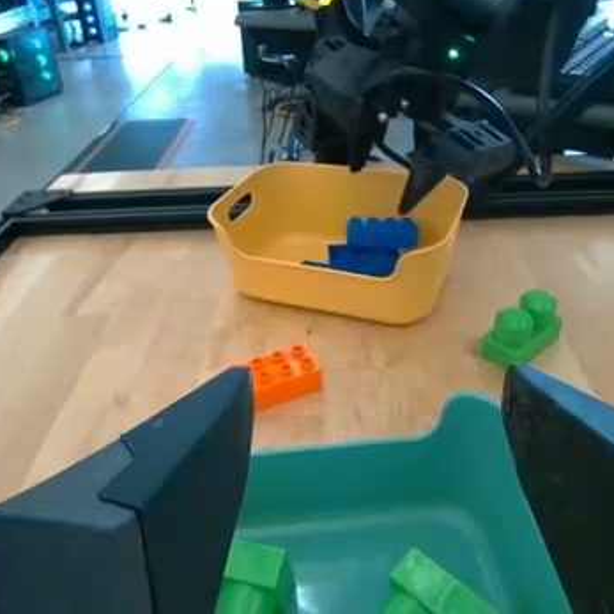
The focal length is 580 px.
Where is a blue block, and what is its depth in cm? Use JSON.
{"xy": [372, 232], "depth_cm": 51.2}
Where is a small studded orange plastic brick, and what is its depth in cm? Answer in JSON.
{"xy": [285, 368], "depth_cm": 40.3}
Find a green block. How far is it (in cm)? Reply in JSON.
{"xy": [411, 579], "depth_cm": 25.8}
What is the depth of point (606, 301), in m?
0.48
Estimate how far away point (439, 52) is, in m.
0.37
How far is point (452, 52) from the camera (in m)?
0.37
